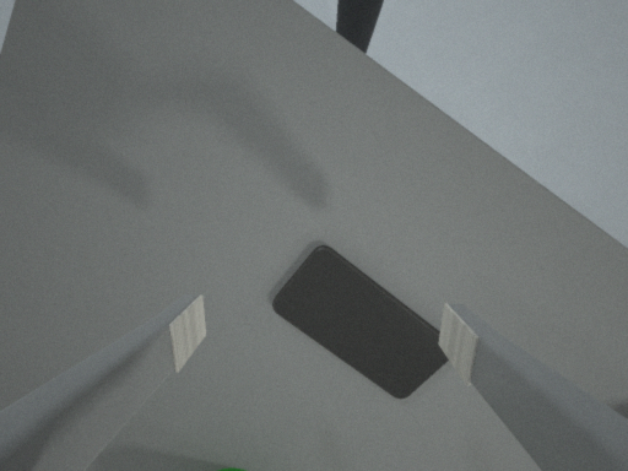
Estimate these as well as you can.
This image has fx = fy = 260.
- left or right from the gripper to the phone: right
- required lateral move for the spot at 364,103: right
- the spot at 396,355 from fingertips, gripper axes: right: 6.2 cm, down: 7.9 cm and forward: 7.8 cm
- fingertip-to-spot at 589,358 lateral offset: right: 22.3 cm
